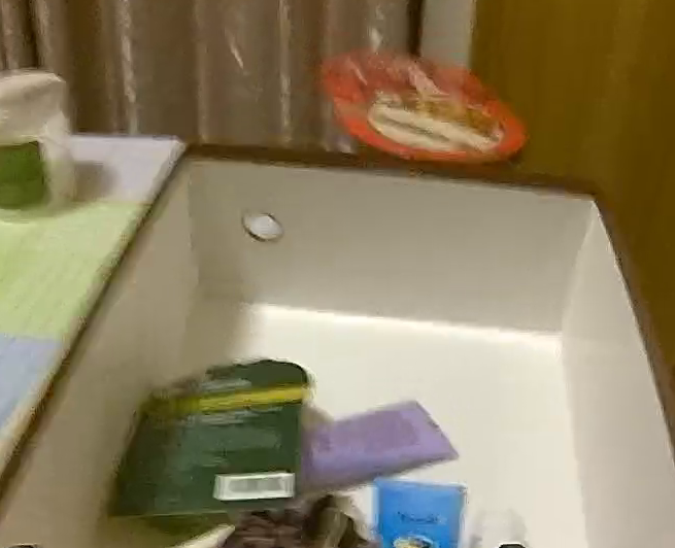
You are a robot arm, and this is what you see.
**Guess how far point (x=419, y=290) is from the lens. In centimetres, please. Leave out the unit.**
48.2

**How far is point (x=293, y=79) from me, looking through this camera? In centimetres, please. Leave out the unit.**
156.8

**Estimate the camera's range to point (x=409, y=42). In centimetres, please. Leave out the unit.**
146.8

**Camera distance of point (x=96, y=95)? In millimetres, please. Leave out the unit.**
1634

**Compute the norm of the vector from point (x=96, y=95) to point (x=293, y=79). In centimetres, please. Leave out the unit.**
44.5

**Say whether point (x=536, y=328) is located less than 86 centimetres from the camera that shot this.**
yes

